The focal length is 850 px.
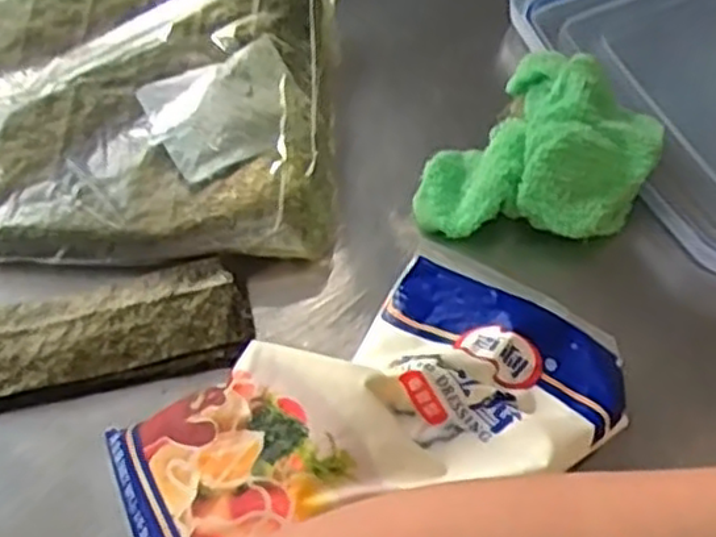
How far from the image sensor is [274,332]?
43.0cm

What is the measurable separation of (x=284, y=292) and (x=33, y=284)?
136 millimetres

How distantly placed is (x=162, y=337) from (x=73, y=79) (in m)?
0.173

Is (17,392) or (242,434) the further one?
(17,392)

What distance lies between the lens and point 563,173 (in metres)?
0.441

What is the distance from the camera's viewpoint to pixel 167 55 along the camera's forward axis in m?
0.506

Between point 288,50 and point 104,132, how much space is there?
11.8 centimetres

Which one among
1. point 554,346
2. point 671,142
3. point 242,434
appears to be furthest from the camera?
point 671,142

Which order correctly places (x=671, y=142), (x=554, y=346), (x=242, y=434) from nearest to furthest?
1. (x=242, y=434)
2. (x=554, y=346)
3. (x=671, y=142)

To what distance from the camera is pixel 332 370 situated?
0.362 metres

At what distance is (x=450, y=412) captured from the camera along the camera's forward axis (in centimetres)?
37.4

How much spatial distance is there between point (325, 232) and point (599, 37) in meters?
0.232

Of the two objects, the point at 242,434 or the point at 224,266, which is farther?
the point at 224,266

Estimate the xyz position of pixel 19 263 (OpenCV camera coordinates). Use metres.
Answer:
(-0.185, -0.002, 0.462)

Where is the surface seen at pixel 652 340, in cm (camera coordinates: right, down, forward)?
(15.2, 3.7, 44.0)

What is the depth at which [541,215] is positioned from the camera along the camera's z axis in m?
0.445

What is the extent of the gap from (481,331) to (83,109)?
0.848ft

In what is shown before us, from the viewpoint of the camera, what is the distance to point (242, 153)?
46.6 cm

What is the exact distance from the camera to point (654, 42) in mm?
547

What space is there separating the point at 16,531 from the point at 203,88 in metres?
0.252

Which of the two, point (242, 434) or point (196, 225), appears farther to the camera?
point (196, 225)

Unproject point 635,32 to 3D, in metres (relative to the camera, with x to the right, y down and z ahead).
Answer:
(0.176, -0.150, 0.551)

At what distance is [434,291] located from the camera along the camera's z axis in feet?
1.435
